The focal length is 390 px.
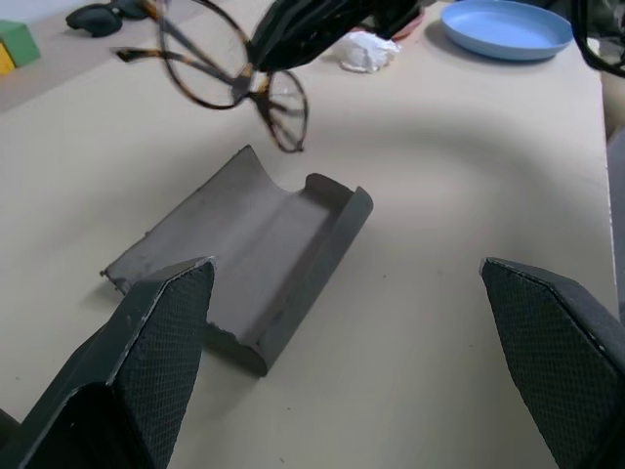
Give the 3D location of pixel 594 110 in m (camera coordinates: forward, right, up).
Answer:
(0.444, 0.332, 0.150)

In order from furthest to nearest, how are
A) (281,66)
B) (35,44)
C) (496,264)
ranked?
(35,44)
(281,66)
(496,264)

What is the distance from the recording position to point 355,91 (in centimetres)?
45.0

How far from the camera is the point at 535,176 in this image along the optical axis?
353 millimetres

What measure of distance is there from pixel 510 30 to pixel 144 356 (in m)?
0.721

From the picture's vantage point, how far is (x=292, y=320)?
8.80 inches

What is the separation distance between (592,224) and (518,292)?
0.968 ft

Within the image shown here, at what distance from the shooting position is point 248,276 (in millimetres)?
262

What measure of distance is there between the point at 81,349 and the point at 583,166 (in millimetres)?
438

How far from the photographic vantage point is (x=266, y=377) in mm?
215

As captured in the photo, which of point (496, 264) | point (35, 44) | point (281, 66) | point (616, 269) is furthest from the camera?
point (35, 44)

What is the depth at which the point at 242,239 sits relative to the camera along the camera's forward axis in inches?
11.19

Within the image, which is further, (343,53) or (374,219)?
(343,53)

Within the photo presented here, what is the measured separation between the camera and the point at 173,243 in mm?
276

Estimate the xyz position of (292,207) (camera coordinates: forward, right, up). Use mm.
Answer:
(309, -15, 24)

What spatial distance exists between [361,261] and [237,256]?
8.8 centimetres

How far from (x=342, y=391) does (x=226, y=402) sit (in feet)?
0.206

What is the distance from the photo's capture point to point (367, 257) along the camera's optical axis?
0.911 feet

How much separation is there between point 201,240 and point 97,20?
0.457 metres

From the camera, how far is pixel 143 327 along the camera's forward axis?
6.5 cm

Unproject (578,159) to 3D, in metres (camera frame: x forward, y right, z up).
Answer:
(0.375, 0.265, 0.078)

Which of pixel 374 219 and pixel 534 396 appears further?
pixel 374 219

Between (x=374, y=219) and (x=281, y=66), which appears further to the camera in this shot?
(x=374, y=219)
